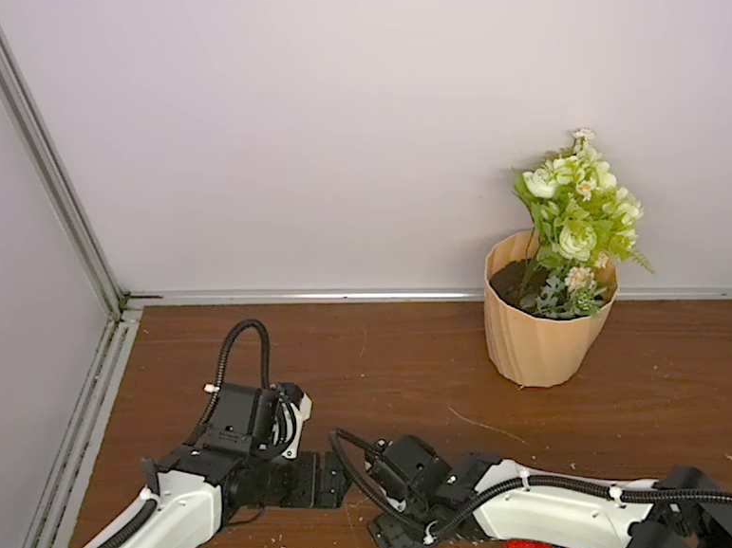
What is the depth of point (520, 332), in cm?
97.5
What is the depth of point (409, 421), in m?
1.073
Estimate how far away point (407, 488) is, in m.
0.729
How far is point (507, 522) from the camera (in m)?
0.630
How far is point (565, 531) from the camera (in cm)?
58.2
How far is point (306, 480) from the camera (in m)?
0.795
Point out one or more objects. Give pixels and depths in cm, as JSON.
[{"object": "beige ribbed flower pot", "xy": [530, 350], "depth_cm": 100.3}]
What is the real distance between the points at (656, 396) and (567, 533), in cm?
59.2
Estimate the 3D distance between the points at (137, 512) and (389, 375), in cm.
61.0
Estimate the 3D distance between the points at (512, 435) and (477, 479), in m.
0.390
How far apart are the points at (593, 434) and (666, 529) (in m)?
0.505
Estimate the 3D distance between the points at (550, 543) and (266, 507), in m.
0.328
